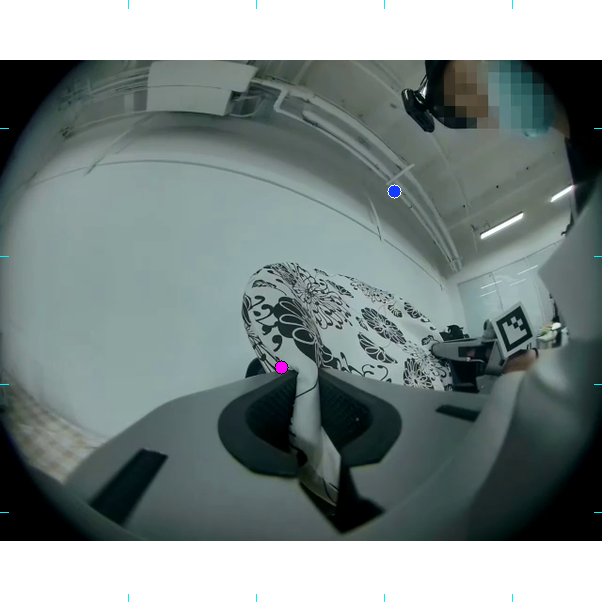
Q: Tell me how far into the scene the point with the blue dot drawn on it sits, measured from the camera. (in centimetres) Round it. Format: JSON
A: {"result_cm": 52}
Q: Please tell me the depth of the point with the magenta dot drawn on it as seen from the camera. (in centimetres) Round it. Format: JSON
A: {"result_cm": 9}
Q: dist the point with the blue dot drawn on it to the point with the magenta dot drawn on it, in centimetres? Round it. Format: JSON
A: {"result_cm": 85}
